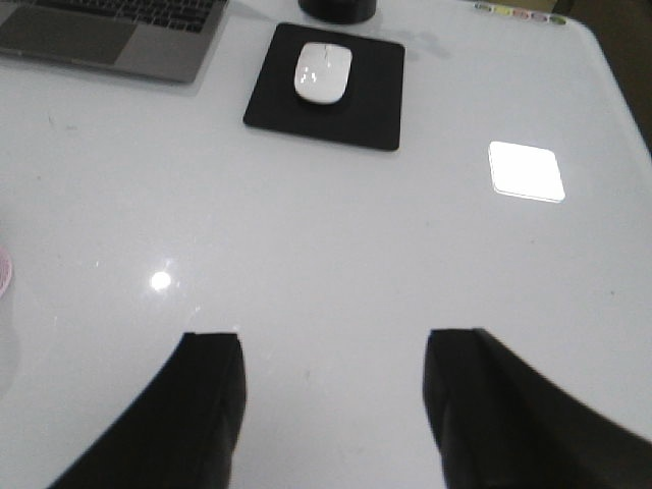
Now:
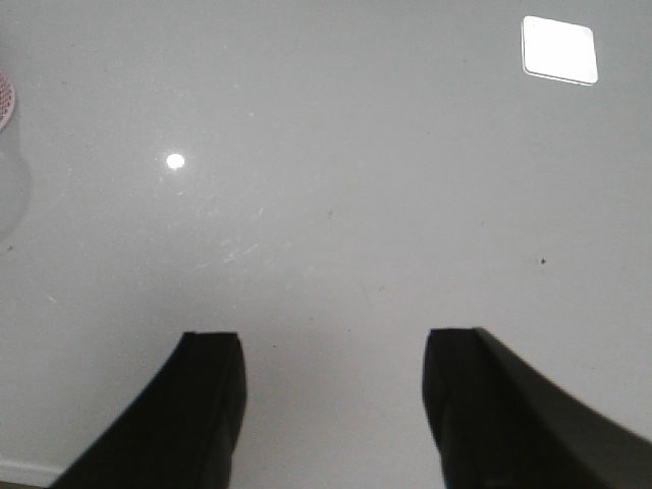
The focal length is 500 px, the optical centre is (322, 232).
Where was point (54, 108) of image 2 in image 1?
[48, 280]
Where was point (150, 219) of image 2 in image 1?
[131, 389]
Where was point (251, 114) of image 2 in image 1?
[232, 278]
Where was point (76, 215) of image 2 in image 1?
[60, 388]
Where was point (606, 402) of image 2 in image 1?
out of view
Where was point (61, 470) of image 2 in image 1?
out of view
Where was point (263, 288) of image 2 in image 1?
[240, 459]
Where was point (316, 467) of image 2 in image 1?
out of view
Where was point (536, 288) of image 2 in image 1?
hidden
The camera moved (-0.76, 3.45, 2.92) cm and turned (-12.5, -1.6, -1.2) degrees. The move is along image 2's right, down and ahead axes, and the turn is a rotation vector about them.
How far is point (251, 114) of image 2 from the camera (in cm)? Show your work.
Match in image 1: (232, 278)
Lens distortion: small
With the camera's turn undone = (232, 278) rotated by (12.5, 1.6, 1.2) degrees = (246, 167)
Parallax in y = 167 - 114 = 53 px
Pixels from centre = 167 - 232 = -65 px
Depth = (focal length × move down - pixels from centre × move ahead) / parallax = (500 × 3.45 - (-65) × 2.92) / 53 = (1725 - (-189.8)) / 53 = 1914.8 / 53 = 36.1 cm
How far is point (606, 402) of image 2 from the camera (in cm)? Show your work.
Match in image 1: out of view, so can't triangulate
Depth ≈ 30.9 cm
